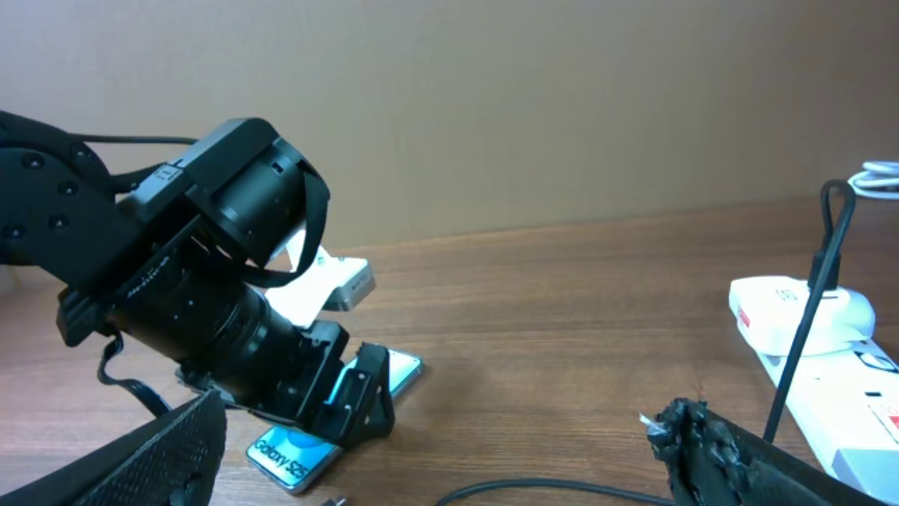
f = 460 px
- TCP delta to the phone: Left by 11.1 cm, then down by 19.6 cm, then forward by 16.1 cm
